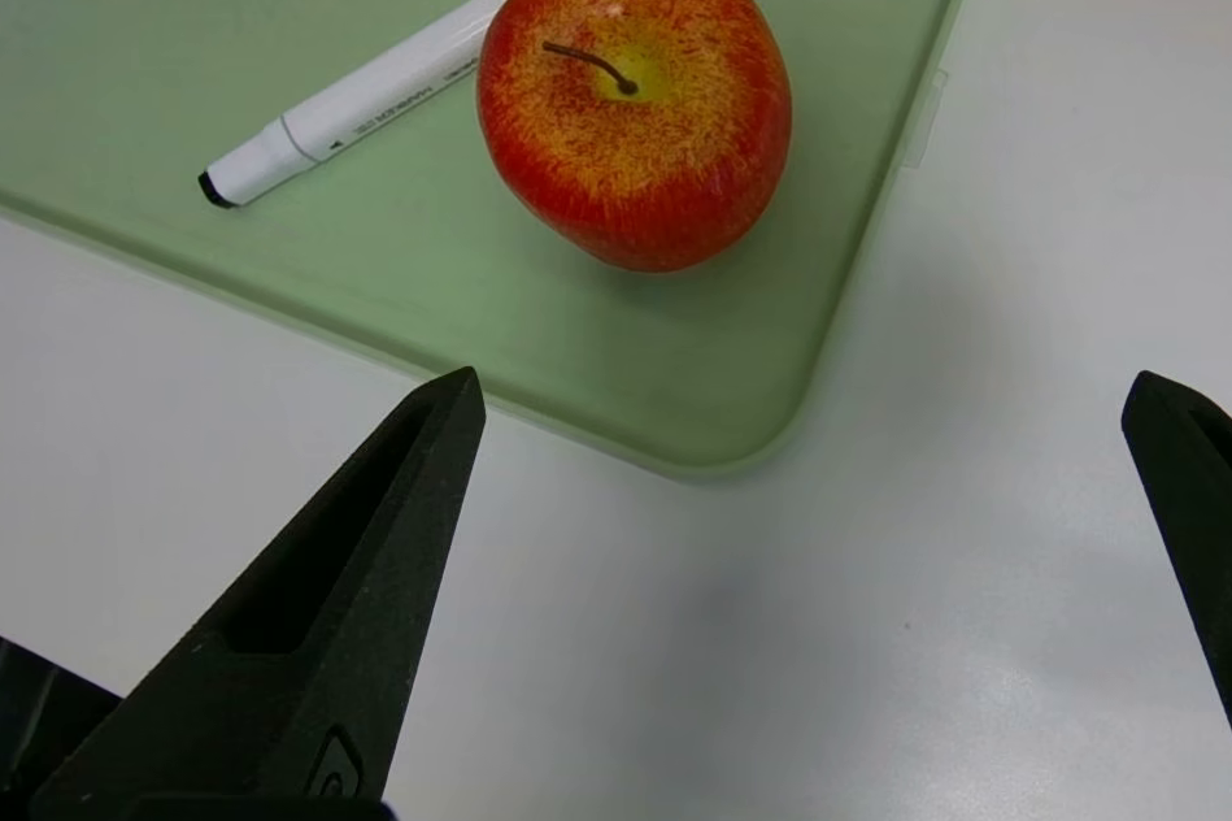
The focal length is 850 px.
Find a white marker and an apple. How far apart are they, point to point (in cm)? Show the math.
White marker: pixel (429, 59), depth ≈ 26.2 cm
Apple: pixel (631, 69), depth ≈ 20.0 cm
Offset in the image plane ≈ 7.7 cm
Depth offset = 26.2 − 20.0 = 6.2 cm
Distance = √(offset in the image plane² + depth offset²) = √(7.7² + 6.2²) = 9.9 cm
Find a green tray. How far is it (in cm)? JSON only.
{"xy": [82, 72], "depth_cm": 30.1}
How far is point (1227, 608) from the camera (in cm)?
8.7
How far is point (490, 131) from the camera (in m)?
0.202
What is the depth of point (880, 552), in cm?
24.7
